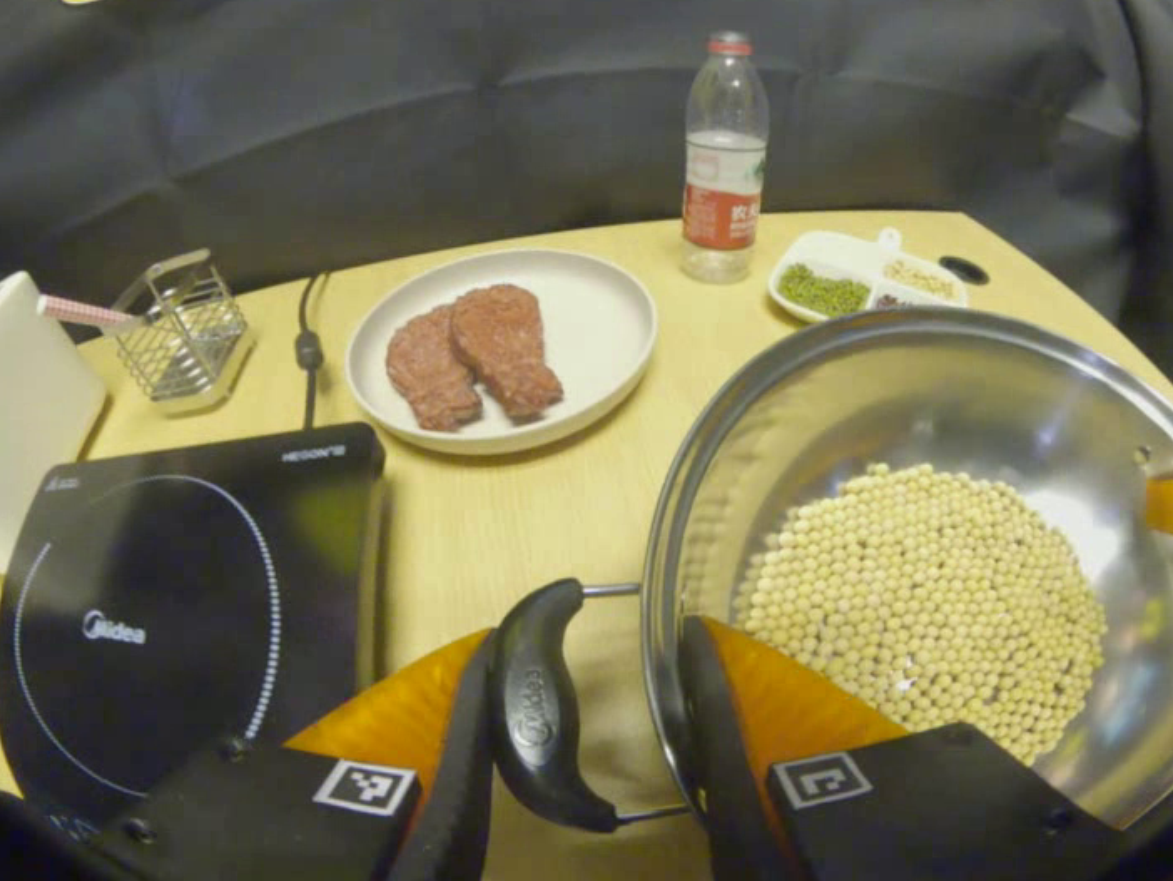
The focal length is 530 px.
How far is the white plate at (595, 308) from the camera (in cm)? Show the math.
Actual size ≈ 21.1 cm
Opposite edges: (350, 380), (656, 324)
Size in the image = √((656 - 350)² + (380 - 324)²) = 311 px
Distance = focal length · actual size / size in the image = 530 · 21.1 / 311 = 36.0 cm
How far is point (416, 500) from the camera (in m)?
0.28
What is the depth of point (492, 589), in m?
0.24
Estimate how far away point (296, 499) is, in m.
0.22
